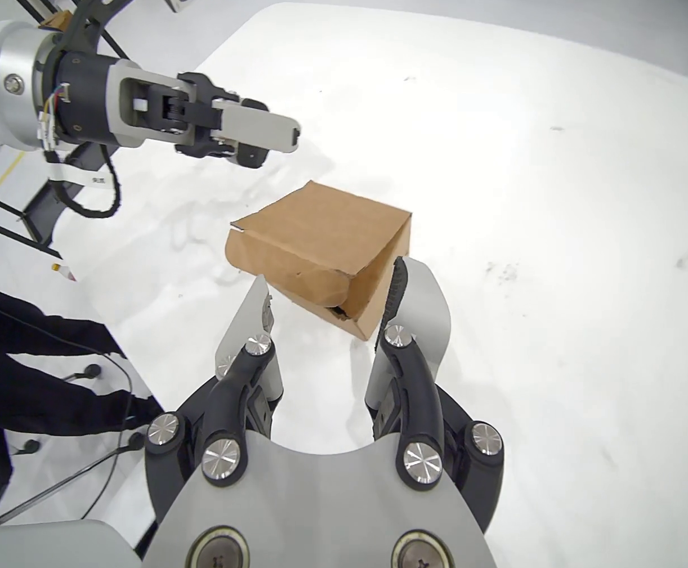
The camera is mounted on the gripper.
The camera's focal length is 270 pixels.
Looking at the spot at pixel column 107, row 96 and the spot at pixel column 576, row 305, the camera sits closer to the spot at pixel column 107, row 96.
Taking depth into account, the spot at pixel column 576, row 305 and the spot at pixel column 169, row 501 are 263 mm apart.
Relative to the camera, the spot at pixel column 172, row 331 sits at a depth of 279 mm.
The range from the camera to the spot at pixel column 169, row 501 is 55 mm.
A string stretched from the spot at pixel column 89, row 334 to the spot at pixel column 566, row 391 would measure 1046 mm.
